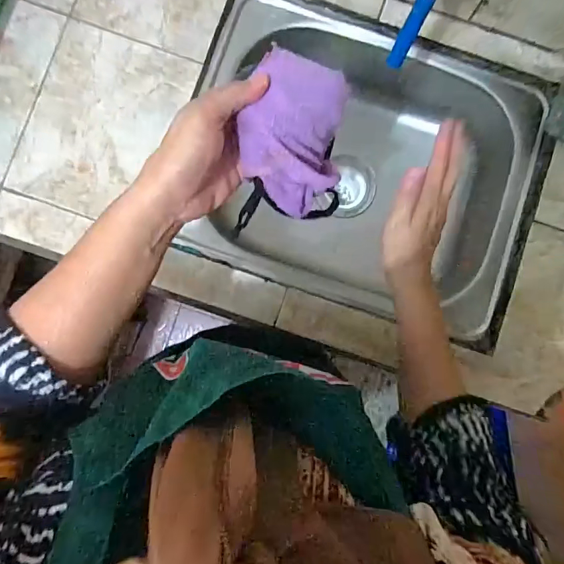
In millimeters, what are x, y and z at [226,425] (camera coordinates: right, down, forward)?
(-32, 81, 241)

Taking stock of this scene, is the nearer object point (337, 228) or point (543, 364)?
point (543, 364)

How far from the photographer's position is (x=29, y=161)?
1.814ft

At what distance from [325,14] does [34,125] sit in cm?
43.3

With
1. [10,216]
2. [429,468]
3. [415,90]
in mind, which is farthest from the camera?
[415,90]

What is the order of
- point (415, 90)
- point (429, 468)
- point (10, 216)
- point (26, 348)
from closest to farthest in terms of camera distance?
point (26, 348), point (429, 468), point (10, 216), point (415, 90)

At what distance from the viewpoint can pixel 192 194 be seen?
1.012ft

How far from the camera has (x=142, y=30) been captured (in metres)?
0.557

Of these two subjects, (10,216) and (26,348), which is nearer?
(26,348)

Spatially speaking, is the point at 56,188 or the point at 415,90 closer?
the point at 56,188

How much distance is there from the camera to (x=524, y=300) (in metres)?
0.555

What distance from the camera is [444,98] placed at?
0.627m

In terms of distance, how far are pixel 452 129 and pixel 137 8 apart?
0.458 meters

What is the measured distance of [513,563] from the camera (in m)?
0.278

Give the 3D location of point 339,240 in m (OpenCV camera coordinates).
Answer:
(0.101, -0.075, 0.725)

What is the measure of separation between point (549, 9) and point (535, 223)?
267 mm

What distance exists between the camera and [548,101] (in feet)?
1.773

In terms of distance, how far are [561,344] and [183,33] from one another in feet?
2.174

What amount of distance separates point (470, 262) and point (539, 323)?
0.119 m

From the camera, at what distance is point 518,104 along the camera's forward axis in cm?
55.7

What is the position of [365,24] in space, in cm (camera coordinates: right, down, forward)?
(12.2, -37.5, 58.4)

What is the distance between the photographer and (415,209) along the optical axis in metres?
0.390

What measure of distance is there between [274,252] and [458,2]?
0.454m
